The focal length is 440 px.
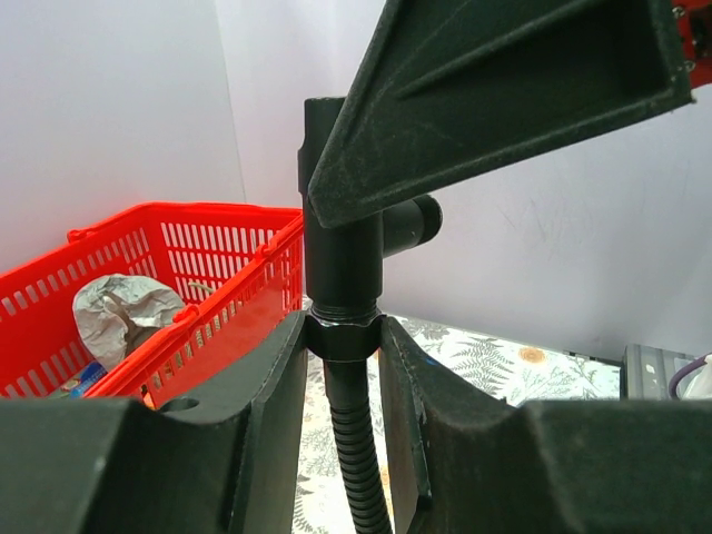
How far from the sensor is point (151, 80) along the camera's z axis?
2.315 feet

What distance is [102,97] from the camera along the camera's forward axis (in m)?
0.64

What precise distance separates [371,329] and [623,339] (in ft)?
2.33

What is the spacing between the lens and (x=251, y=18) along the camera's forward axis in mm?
746

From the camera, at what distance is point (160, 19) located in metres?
0.69

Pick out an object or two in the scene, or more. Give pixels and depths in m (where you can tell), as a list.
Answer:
- black fitting (339, 256): 0.127 m
- black hose (356, 456)

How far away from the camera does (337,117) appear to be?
117mm

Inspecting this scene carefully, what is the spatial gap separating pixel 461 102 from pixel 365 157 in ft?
0.09

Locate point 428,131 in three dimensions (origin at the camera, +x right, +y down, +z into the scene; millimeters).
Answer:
(19, -33, 103)

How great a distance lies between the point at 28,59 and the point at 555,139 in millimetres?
694

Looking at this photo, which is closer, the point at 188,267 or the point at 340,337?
the point at 340,337

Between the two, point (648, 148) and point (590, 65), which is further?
point (648, 148)

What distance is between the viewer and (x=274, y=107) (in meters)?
0.81

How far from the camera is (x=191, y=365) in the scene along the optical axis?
437mm

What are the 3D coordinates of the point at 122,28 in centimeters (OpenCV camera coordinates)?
(-33.7, -36.4, 64.7)

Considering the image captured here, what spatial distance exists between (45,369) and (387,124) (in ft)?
2.13

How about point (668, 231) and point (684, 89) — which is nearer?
point (684, 89)

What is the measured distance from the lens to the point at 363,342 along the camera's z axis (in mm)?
114
